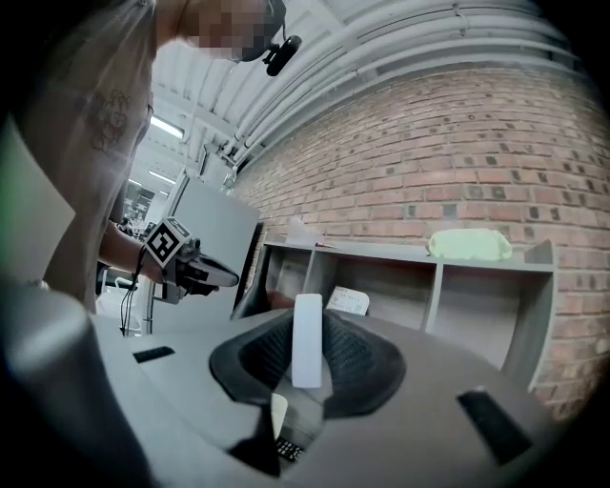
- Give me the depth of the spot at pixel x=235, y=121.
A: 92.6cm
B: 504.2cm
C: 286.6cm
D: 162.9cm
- D
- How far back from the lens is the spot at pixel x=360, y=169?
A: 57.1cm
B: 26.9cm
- A
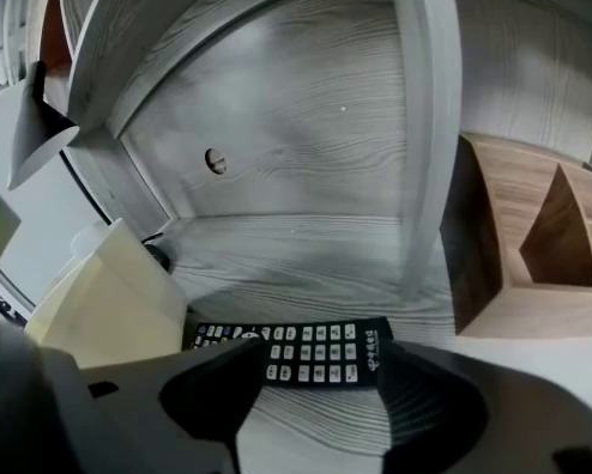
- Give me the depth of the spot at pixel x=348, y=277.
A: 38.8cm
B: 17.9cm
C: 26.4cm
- B
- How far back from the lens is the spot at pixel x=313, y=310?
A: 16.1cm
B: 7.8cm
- A
